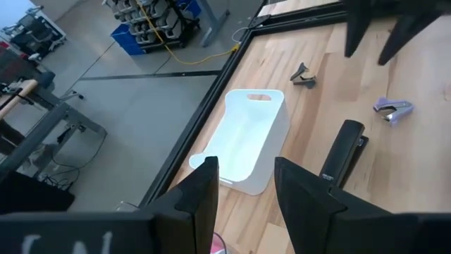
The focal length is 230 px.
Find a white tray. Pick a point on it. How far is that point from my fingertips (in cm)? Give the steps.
Where the fingertips would meet: at (248, 169), depth ≈ 11.0 cm
White tray: at (249, 135), depth ≈ 50.9 cm
Ahead = object depth - fingertip depth = 50.9 - 11.0 = 39.9 cm
Right of the fingertips ≈ 4.0 cm
Down from the fingertips ≈ -0.6 cm
Total distance = √(ahead² + right² + down²) = √(39.9² + 4.0² + (-0.6)²) = 40.1 cm
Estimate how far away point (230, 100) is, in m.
0.508
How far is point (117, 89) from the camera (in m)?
3.373
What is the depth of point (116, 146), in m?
2.474
